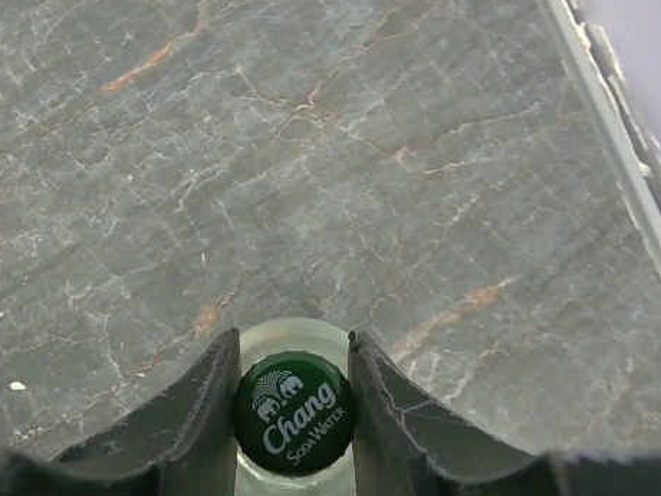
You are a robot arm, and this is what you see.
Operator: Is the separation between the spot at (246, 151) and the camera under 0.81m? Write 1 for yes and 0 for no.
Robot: 1
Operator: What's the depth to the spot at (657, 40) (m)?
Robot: 0.367m
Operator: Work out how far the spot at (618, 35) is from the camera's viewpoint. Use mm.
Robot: 396mm
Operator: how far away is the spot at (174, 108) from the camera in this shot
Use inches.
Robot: 14.4in
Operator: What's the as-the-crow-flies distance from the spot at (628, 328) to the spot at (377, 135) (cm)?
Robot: 19.0cm
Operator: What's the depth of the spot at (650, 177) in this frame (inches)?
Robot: 16.1in
